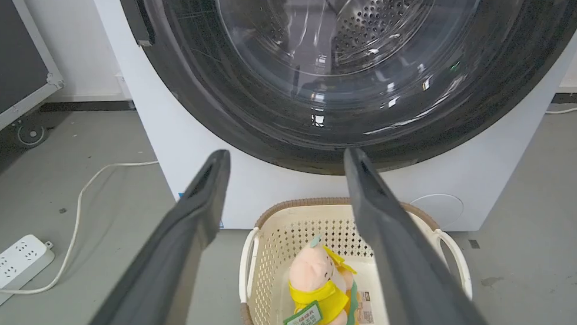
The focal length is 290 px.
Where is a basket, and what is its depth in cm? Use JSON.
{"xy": [286, 206], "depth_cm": 49.3}
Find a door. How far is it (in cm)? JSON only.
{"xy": [203, 82], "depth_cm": 36.3}
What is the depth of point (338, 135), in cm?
39.9
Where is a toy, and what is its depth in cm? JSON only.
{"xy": [315, 283], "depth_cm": 39.4}
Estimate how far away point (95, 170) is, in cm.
83.8
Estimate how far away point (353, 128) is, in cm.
39.7
